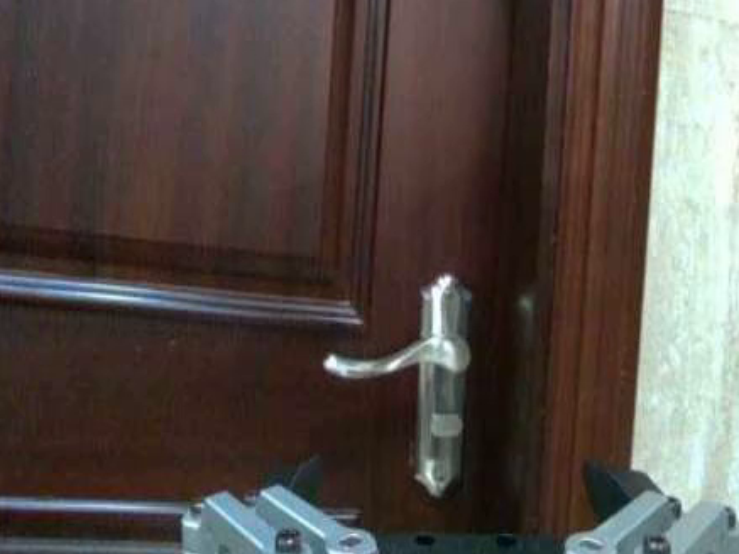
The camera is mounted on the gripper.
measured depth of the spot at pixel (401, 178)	48 cm.
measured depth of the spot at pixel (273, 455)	48 cm.
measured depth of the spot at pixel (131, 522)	47 cm.
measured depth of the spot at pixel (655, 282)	40 cm.
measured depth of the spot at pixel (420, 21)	48 cm.
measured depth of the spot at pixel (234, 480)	48 cm.
